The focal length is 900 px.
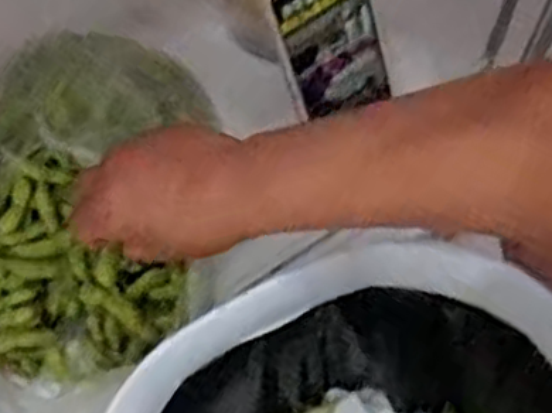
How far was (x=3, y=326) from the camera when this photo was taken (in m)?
0.602

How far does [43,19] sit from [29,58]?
0.227 m

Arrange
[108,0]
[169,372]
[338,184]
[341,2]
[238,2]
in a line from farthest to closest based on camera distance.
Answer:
[108,0]
[238,2]
[341,2]
[169,372]
[338,184]

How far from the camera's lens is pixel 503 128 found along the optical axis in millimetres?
350

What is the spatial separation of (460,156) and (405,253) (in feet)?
0.379

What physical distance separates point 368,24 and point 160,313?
0.809 feet

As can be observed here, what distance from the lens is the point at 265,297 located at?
474 mm

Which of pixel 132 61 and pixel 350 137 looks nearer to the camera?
pixel 350 137

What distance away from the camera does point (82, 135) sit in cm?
60.1

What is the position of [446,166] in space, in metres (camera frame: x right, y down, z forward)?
(0.070, -0.017, 0.370)

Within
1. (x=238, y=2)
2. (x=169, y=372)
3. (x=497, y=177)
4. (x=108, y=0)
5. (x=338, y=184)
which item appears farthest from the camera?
(x=108, y=0)

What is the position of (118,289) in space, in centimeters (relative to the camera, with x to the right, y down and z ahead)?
(-10.4, 5.4, 59.5)

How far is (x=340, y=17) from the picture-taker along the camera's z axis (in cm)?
61.1

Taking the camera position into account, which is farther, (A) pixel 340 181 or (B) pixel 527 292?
(B) pixel 527 292

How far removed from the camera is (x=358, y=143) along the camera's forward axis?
1.297ft

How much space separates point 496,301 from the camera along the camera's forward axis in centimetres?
47.1

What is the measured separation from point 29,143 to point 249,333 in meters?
0.251

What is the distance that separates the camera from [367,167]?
15.32 inches

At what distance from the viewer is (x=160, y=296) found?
624 mm

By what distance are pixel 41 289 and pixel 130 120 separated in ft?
0.438

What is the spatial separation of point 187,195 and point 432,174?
0.469 ft

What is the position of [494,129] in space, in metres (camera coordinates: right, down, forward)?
(0.086, -0.030, 0.352)
